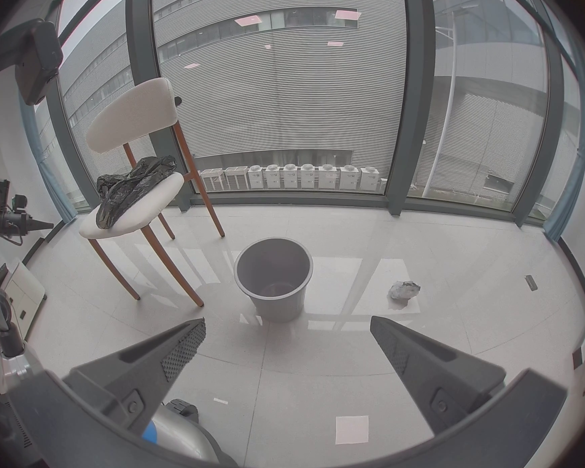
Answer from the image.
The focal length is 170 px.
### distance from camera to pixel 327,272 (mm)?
Estimated at 738 millimetres.

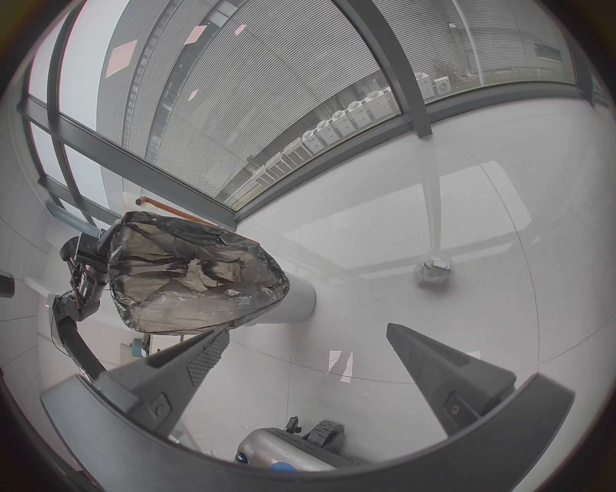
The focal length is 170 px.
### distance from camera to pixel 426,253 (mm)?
Estimated at 405 millimetres.

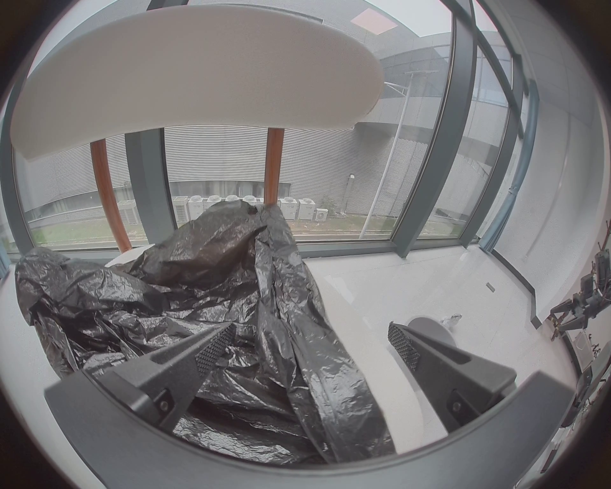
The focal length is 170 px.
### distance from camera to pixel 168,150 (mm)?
Estimated at 451 millimetres.

